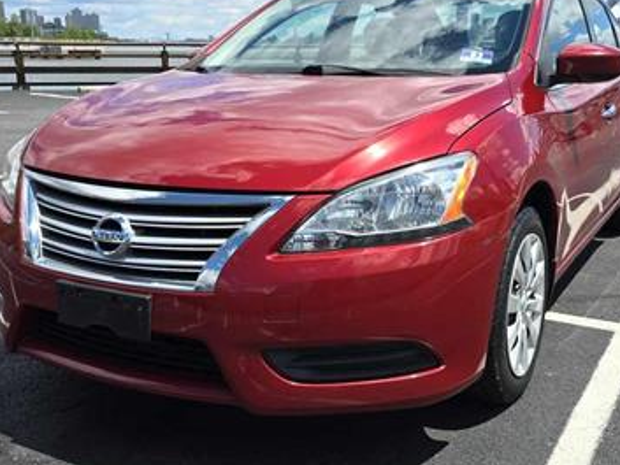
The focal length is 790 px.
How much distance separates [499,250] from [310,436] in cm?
98

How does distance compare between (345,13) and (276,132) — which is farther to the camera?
(345,13)

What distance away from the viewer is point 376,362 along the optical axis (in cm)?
250

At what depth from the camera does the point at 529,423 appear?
2997mm

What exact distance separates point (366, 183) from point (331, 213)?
151 mm

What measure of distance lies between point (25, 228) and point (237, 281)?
2.89ft

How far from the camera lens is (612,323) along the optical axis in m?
4.00

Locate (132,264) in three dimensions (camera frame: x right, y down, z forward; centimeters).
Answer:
(-55, 10, 251)

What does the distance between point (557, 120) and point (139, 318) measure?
1.97 metres

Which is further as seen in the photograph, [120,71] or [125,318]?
[120,71]

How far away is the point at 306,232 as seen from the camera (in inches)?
94.1

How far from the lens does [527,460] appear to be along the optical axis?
274 cm

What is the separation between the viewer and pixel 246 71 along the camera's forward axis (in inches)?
145

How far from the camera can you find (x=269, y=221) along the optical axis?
2393 mm

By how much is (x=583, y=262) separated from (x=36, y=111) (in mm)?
11906

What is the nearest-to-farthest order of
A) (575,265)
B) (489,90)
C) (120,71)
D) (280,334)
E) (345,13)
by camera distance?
(280,334) < (489,90) < (345,13) < (575,265) < (120,71)

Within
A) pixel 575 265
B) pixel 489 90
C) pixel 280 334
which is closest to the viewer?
pixel 280 334

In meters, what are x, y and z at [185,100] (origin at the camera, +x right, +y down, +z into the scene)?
(-0.49, -0.52, 3.16)

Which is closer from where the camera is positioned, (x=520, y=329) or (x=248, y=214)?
(x=248, y=214)

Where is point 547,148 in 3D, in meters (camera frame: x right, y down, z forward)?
(0.96, -0.34, 3.18)

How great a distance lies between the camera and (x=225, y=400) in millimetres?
2506

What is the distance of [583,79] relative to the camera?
3408 mm

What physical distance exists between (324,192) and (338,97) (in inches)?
27.7
